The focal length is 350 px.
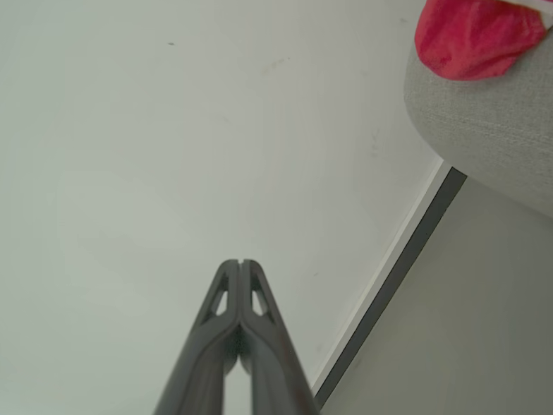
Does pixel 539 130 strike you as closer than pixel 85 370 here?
Yes

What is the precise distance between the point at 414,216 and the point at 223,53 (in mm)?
475

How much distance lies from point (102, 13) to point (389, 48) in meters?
0.451

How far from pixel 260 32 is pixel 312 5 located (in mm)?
88

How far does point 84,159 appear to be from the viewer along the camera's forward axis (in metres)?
0.598

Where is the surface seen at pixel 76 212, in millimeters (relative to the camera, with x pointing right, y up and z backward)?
(-382, -8, -629)

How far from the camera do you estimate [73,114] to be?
56.9cm

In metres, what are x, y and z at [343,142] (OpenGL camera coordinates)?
(0.118, 0.116, -0.654)

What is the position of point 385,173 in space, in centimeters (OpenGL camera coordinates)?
(20.5, 6.3, -69.0)

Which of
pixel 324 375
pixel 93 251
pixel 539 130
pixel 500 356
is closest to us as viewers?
pixel 539 130

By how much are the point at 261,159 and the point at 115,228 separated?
0.313m

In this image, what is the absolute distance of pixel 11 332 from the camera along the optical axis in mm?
704

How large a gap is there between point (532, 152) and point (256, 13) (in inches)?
17.95

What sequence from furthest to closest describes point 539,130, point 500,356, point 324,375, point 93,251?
point 324,375
point 93,251
point 500,356
point 539,130

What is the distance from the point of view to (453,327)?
25.01 inches

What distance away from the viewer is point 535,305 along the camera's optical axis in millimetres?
516

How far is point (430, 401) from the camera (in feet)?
2.050

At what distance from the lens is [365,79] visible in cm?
62.0

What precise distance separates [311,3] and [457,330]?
1.971 ft

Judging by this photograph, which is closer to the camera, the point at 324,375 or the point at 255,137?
the point at 255,137

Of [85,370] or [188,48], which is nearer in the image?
[188,48]

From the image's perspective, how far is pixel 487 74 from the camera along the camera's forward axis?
243 mm

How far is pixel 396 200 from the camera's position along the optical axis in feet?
2.351
